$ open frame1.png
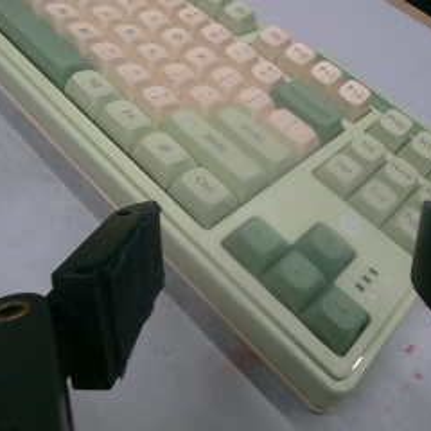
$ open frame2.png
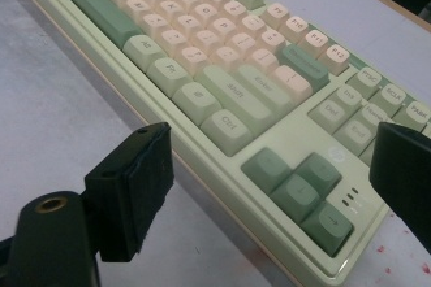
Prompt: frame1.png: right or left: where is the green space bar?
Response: left

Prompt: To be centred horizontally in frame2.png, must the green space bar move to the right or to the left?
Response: right

